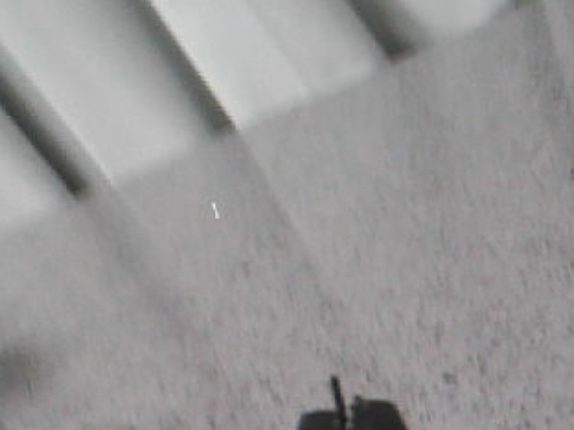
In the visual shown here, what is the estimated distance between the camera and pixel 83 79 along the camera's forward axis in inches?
27.27

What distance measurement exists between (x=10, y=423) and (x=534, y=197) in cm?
27.6

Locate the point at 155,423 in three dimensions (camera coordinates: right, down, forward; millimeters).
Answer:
(-55, 88, 384)

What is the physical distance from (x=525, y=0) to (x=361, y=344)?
0.381m

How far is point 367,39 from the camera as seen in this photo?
0.652 metres

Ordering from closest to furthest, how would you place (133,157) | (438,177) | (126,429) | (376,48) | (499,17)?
1. (126,429)
2. (438,177)
3. (499,17)
4. (376,48)
5. (133,157)

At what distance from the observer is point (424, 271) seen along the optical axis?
37.3 cm

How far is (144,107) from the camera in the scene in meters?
0.704

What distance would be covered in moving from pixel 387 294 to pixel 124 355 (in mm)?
151

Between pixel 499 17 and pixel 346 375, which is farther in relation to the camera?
pixel 499 17

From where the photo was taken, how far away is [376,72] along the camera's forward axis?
2.068 feet

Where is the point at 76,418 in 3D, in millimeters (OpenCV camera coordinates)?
(-97, 94, 424)

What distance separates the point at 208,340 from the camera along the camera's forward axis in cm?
42.1

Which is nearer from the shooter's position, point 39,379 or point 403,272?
point 403,272

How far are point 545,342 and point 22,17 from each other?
19.71 inches

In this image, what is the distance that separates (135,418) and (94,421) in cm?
2.6

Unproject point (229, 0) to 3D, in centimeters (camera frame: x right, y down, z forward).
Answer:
(-4.0, -14.9, 63.5)

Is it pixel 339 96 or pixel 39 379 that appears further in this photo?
pixel 339 96

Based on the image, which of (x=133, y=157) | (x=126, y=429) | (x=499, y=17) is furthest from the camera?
(x=133, y=157)

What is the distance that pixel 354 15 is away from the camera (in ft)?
2.121

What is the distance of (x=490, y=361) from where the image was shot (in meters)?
0.302

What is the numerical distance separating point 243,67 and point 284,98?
0.037 m

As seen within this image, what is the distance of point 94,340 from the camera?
48.7cm
